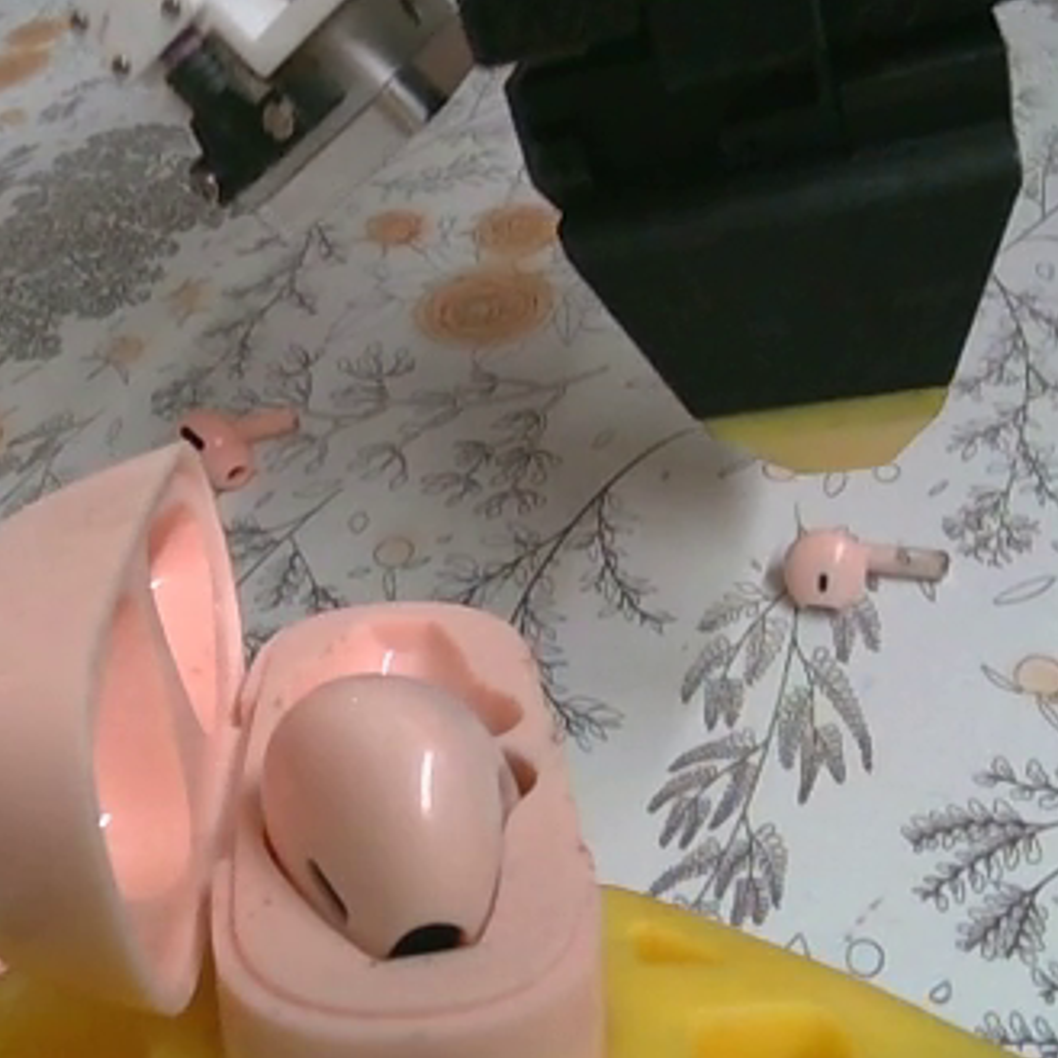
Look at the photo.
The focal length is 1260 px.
> Would you say the earbud at [387, 779] is wider than 3cm? (yes/no)
no
> Let me know the depth of the earbud at [387, 779]. Use centimetres.
about 6cm
